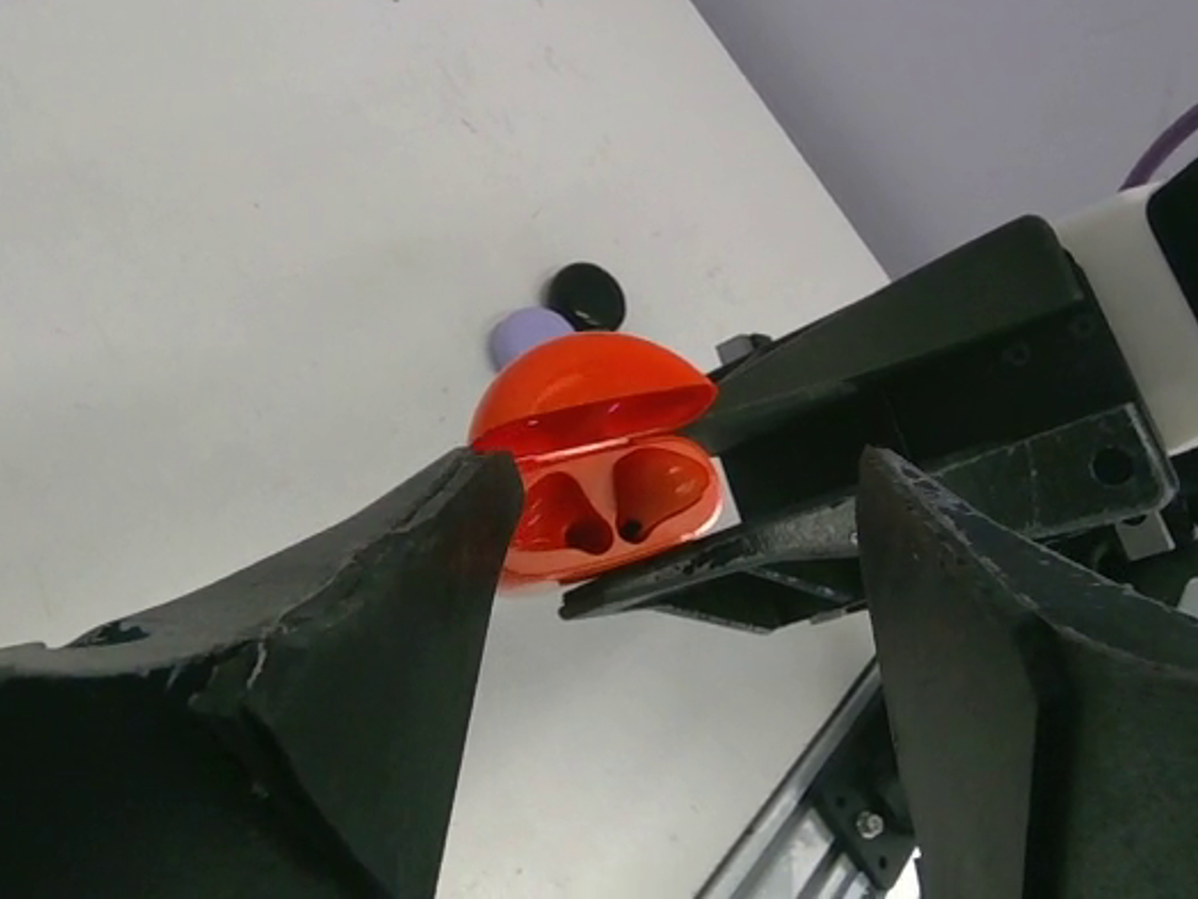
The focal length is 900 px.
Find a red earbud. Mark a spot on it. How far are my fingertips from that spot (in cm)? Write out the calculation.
Where the fingertips would meet: at (676, 468), depth ~ 14.9 cm
Red earbud: at (657, 481), depth ~ 16.2 cm
Forward = object depth - fingertip depth = 16.2 - 14.9 = 1.3 cm
Right of the fingertips ~ -0.3 cm
Down from the fingertips ~ 0.4 cm
Straight-line distance = sqrt(forward**2 + right**2 + down**2) = sqrt(1.3**2 + (-0.3)**2 + 0.4**2) = 1.4 cm
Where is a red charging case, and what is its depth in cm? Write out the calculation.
Pixel: (590, 406)
Opposite edges: (575, 334), (627, 561)
Apparent size = sqrt((627 - 575)**2 + (561 - 334)**2) = 233 px
Actual size ~ 4.2 cm
Depth = focal length * actual size / apparent size = 900 * 4.2 / 233 = 16.2 cm
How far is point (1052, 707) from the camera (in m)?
0.067
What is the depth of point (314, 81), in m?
0.501
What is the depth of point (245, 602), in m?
0.083
